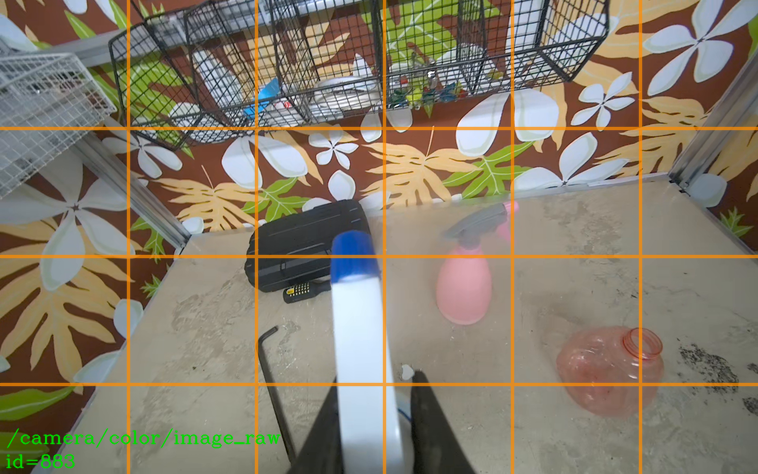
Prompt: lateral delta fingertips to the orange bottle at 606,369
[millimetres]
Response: right: 251 mm

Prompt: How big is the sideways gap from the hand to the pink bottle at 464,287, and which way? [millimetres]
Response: right: 120 mm

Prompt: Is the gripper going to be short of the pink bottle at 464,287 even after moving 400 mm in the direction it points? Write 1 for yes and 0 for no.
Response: 0

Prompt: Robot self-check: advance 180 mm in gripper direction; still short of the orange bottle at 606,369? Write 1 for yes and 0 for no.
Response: 0

